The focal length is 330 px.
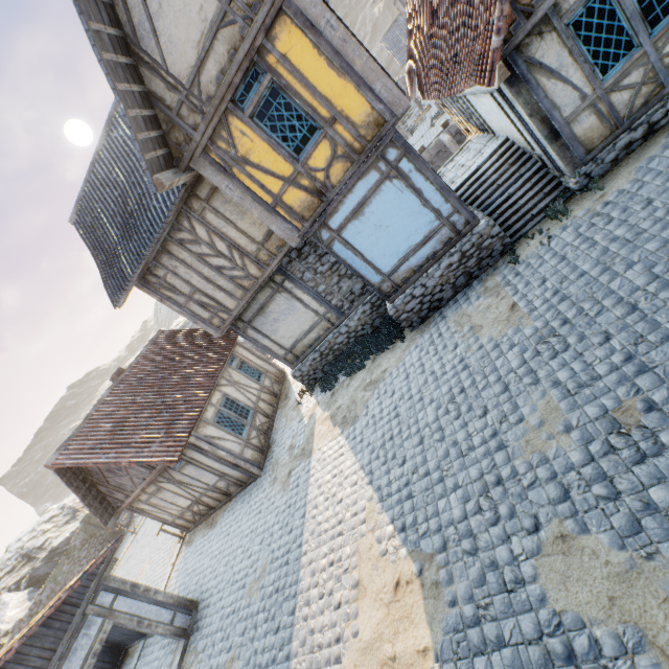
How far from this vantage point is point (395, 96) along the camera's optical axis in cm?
682

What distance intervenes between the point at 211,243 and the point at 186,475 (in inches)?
332

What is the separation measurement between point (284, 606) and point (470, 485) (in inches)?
203

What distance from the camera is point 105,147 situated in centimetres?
999

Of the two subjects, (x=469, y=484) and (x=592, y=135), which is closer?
(x=469, y=484)

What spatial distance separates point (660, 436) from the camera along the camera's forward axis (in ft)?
13.0

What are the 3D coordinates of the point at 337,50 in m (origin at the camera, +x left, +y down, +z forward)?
(-0.05, -5.44, 6.41)

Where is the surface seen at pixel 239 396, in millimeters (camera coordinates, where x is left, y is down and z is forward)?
(3911, 2571, 13828)

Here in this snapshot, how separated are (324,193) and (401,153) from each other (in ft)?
6.30

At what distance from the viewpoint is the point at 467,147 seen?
34.3ft

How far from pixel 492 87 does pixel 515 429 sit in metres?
5.68

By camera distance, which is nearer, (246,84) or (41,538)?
(246,84)

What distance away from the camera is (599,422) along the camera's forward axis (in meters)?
4.53

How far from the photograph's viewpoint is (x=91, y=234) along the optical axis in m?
10.9

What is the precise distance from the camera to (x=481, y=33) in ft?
19.0

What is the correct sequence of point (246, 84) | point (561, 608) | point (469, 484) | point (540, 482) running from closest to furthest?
point (561, 608), point (540, 482), point (469, 484), point (246, 84)

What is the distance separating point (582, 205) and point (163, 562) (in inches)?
793

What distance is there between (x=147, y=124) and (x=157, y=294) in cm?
513

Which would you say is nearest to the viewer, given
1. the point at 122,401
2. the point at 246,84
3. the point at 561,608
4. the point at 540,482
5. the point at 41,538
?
the point at 561,608

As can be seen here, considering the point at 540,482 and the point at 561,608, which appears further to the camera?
the point at 540,482

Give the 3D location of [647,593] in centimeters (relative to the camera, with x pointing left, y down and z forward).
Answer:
(-313, 258, 334)

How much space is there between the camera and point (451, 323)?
8383 mm

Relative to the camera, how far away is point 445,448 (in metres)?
6.31
